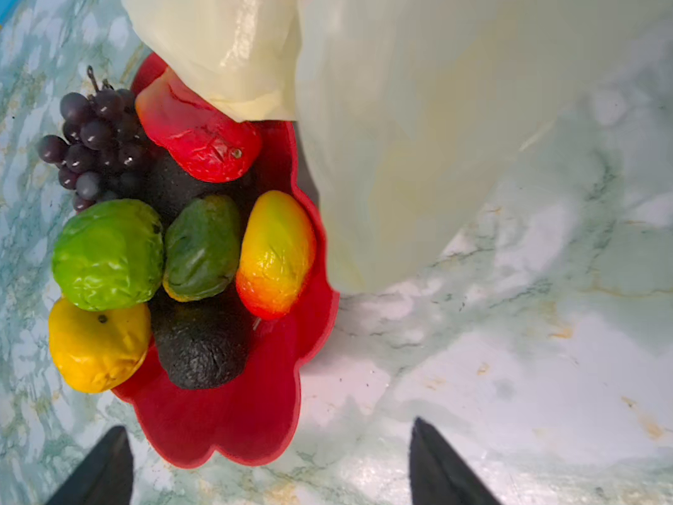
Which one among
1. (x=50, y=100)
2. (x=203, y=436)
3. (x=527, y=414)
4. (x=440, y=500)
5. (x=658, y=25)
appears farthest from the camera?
(x=50, y=100)

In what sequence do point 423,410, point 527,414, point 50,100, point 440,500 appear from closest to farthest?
point 440,500
point 527,414
point 423,410
point 50,100

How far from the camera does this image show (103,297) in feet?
0.769

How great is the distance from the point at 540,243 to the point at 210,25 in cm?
16.7

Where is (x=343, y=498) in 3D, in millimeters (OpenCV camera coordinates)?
(1, 138, 277)

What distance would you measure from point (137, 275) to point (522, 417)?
209 millimetres

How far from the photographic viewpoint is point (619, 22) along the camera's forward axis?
0.178 m

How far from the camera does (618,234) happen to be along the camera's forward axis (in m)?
0.193

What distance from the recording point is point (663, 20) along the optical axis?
0.577 feet

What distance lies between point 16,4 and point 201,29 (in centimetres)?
52.0

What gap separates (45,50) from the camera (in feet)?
1.392

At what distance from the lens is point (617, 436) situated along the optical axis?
0.668 ft

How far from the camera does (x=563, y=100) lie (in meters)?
0.189

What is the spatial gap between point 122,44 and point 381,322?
32.5 centimetres

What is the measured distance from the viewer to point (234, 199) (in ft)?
0.789

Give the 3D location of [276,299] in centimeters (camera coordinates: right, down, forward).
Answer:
(-3.3, 2.3, 22.8)

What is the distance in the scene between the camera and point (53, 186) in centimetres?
44.2

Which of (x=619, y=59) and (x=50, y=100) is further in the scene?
(x=50, y=100)

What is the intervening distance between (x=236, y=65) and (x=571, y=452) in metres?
0.210

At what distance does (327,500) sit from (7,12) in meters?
0.696

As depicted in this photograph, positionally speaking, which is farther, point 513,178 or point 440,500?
point 513,178

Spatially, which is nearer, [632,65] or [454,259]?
[632,65]

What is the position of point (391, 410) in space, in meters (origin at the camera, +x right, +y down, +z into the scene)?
(0.028, 0.081, 0.254)
